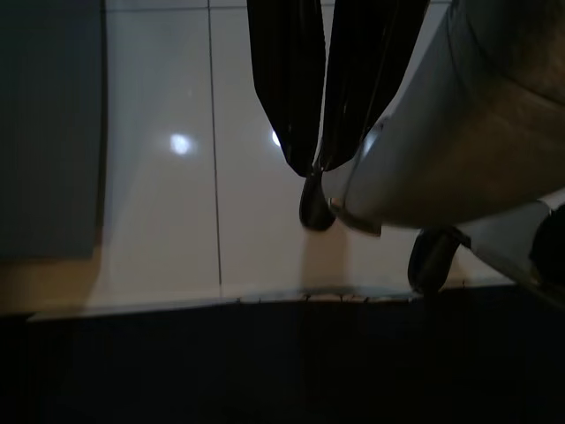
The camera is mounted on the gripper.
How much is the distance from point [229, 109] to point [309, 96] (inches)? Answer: 23.7 inches
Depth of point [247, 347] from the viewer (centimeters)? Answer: 53.0 centimeters
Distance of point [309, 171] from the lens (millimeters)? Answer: 99 millimeters
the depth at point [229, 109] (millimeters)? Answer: 646 millimeters
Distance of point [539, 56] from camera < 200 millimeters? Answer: yep
